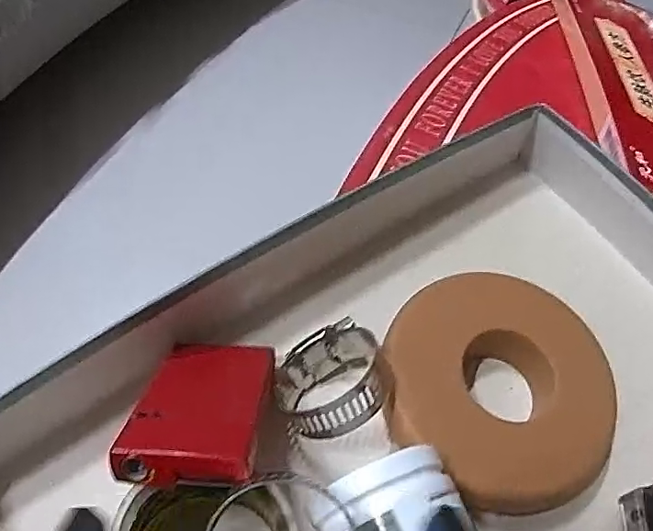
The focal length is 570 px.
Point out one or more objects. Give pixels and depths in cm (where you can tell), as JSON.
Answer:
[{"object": "red case", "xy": [191, 413], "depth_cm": 13.5}, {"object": "shallow cream box tray", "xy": [545, 152], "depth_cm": 25.1}, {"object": "tan foam ring", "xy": [503, 404]}]

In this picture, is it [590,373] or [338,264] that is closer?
[590,373]

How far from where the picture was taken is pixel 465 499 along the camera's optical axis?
0.497ft

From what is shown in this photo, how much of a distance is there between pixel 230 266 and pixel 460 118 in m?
0.172

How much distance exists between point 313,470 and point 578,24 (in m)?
0.347

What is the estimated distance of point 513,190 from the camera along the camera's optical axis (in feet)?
0.830

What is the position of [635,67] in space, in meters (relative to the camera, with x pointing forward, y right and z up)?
(0.319, 0.204, 0.139)

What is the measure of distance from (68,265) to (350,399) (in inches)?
26.89

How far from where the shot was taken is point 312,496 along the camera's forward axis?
12.8cm

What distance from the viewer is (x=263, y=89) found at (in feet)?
3.320

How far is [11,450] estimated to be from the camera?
149 mm

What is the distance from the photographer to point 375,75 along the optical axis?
1.081 m

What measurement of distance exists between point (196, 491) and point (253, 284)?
0.244 feet

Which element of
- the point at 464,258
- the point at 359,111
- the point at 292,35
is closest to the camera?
the point at 464,258

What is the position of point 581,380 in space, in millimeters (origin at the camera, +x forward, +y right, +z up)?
(174, 87, -35)

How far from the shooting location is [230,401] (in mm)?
142

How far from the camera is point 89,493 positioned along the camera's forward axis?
153 mm

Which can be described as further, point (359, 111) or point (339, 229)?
point (359, 111)
